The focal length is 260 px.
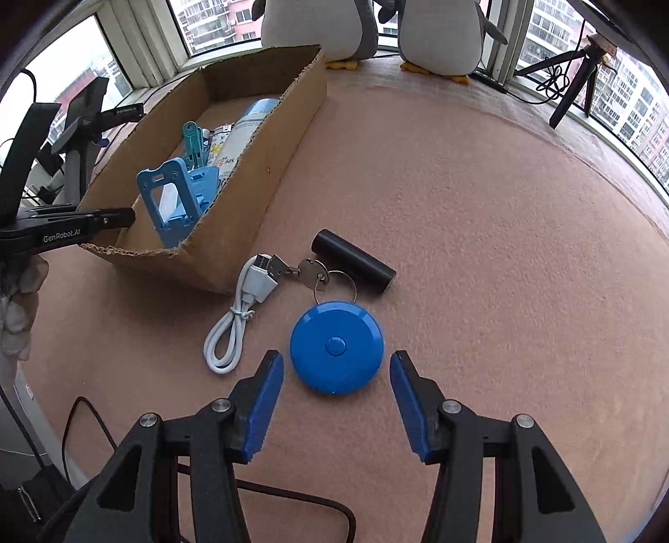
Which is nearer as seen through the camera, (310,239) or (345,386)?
(345,386)

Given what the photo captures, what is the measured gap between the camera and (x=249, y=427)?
68mm

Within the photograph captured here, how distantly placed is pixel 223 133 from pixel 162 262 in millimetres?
171

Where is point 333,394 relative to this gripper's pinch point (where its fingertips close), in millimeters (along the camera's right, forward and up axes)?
(-2, 8, -22)

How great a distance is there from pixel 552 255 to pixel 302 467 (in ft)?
0.782

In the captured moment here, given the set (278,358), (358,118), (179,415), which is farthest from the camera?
(358,118)

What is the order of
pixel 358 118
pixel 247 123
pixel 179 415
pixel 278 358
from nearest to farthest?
pixel 278 358, pixel 179 415, pixel 247 123, pixel 358 118

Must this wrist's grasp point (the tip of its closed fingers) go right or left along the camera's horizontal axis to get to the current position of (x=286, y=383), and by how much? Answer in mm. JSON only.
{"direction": "left", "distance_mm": 30}

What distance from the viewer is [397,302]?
0.500 ft

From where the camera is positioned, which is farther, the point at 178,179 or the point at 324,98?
the point at 324,98

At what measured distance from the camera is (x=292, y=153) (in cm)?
19.4

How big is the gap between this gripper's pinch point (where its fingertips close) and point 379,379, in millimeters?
29

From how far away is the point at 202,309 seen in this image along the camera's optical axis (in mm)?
158

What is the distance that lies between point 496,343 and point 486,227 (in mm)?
87

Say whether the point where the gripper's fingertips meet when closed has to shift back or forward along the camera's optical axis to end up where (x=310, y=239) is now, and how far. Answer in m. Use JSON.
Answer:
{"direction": "forward", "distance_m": 0.041}

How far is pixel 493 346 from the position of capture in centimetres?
13.8

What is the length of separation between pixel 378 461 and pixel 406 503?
0.036 metres

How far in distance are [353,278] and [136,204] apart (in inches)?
9.12

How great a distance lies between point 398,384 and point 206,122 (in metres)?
0.326

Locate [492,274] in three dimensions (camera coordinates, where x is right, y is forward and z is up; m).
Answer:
(0.108, 0.154, 0.011)

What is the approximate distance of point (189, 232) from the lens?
133 mm

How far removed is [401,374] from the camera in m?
0.099

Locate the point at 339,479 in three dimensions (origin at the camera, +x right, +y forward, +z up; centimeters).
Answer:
(0.2, 11.9, -10.8)

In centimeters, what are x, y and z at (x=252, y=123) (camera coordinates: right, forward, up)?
(-6.8, 16.9, 13.5)

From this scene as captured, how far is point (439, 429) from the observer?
67 millimetres

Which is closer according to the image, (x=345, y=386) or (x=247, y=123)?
(x=345, y=386)

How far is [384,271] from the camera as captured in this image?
0.145m
